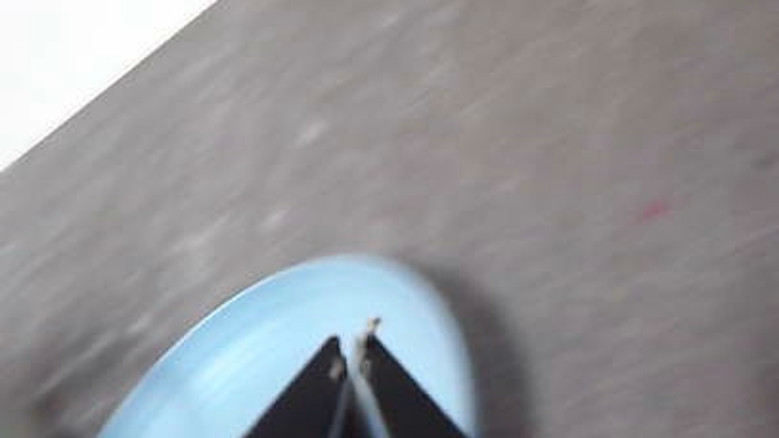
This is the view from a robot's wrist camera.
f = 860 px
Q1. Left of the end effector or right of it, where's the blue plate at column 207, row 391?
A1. left

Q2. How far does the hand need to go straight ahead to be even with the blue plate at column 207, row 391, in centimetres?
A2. 19.9

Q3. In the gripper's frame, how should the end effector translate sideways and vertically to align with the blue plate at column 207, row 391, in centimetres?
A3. left 6.2; down 14.1

